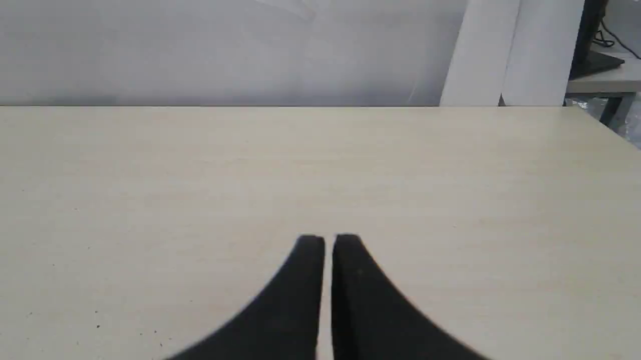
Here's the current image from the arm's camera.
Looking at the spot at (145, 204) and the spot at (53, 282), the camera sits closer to the spot at (53, 282).
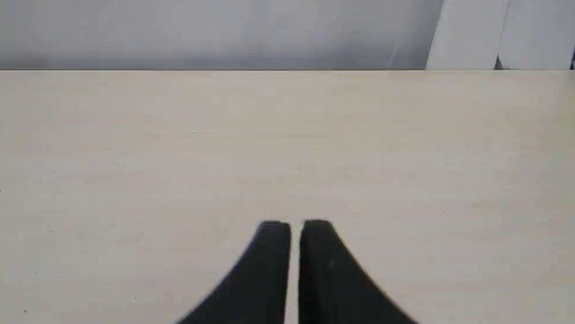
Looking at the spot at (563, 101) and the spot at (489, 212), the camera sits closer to the spot at (489, 212).
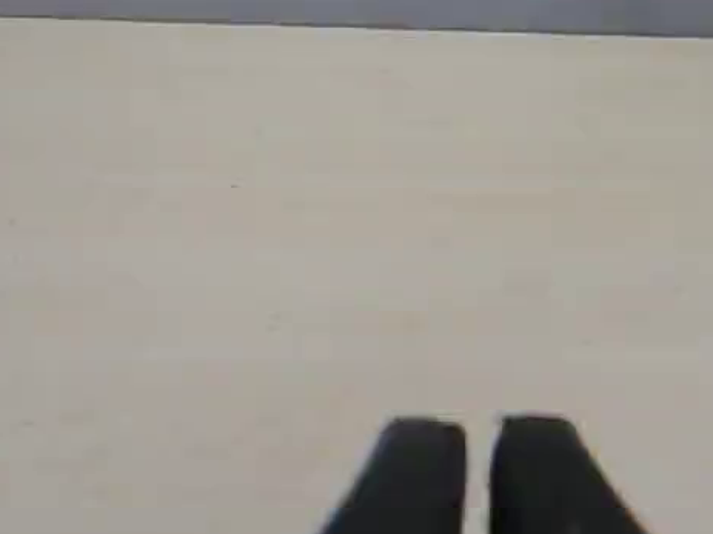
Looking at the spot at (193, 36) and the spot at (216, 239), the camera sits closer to the spot at (216, 239).
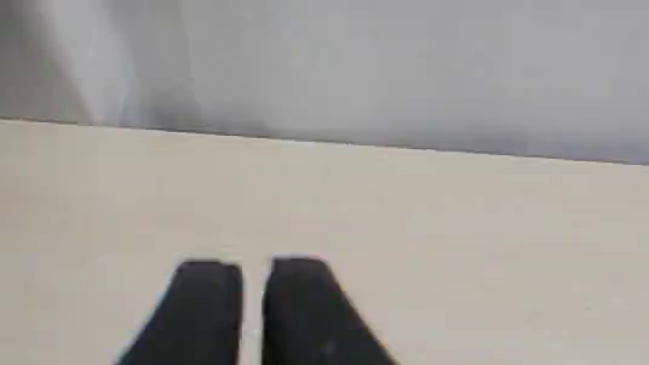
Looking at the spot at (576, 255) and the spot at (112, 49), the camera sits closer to the spot at (576, 255).
